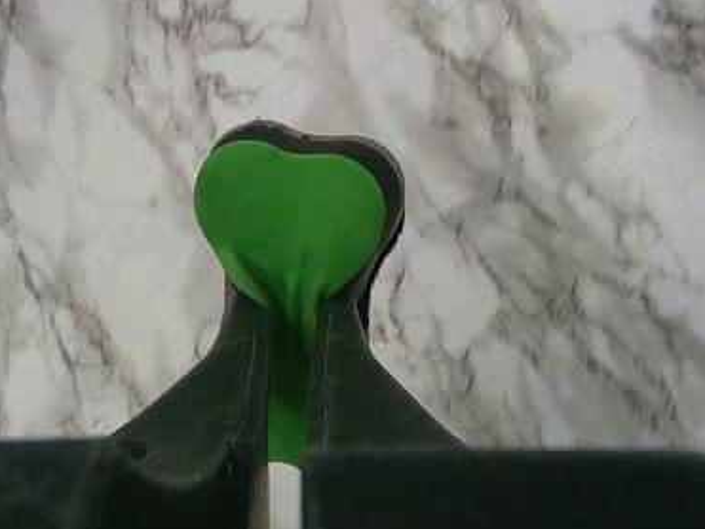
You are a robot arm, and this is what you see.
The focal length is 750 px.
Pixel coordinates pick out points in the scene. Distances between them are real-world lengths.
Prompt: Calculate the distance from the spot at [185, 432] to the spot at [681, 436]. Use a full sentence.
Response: Between the spot at [185, 432] and the spot at [681, 436], the distance is 0.207 metres.

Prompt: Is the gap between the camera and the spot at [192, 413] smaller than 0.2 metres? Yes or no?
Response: yes

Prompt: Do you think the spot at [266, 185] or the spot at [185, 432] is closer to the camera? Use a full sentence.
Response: From the camera's viewpoint, the closer of the spot at [266, 185] and the spot at [185, 432] is the spot at [185, 432].

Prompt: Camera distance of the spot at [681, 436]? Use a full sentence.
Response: The spot at [681, 436] appears at a camera distance of 0.245 metres.

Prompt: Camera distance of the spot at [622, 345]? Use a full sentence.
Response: The spot at [622, 345] lies at roughly 0.255 metres from the camera.

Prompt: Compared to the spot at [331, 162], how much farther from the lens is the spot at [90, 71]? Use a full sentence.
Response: Relative to the spot at [331, 162], the spot at [90, 71] is further back by 0.247 metres.

